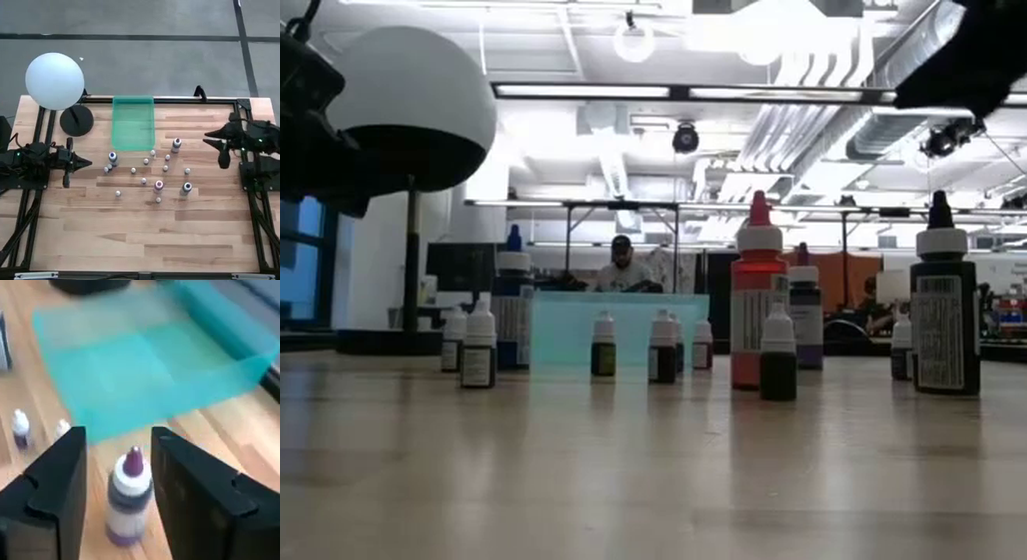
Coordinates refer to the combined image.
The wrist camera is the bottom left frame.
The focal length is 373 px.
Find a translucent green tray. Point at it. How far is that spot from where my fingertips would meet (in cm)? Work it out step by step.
Where the fingertips would meet: pixel (122, 441), depth ≈ 10.9 cm
Translucent green tray: pixel (155, 366), depth ≈ 49.9 cm
Ahead = object depth - fingertip depth = 49.9 - 10.9 = 39.0 cm
Right of the fingertips ≈ 8.2 cm
Down from the fingertips ≈ -3.3 cm
Straight-line distance = sqrt(ahead^2 + right^2 + down^2) = sqrt(39.0^2 + 8.2^2 + (-3.3)^2) = 40.0 cm
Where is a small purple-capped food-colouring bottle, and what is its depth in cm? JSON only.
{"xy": [128, 497], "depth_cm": 27.2}
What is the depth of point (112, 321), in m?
0.531
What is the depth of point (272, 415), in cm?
43.4
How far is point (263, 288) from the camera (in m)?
2.244
